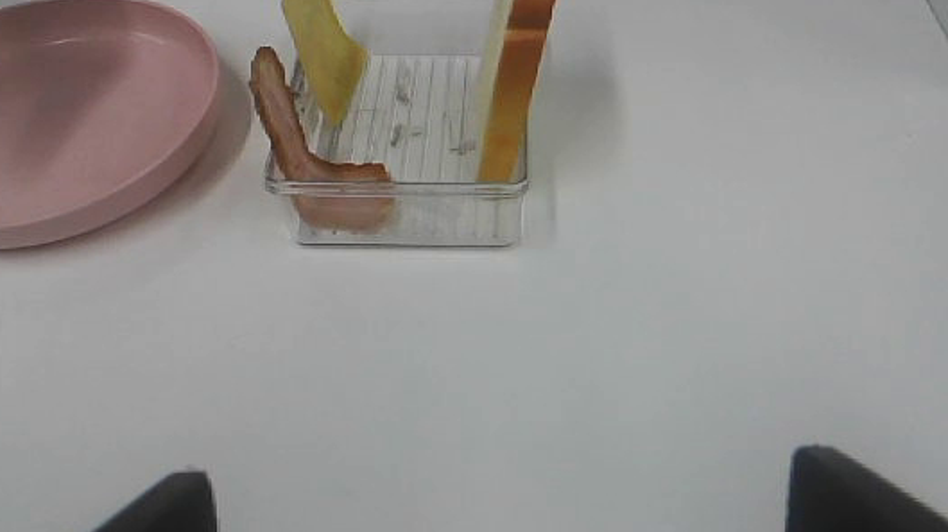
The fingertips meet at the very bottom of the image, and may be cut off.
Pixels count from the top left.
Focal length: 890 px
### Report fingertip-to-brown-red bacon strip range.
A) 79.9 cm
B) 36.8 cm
B) 36.8 cm

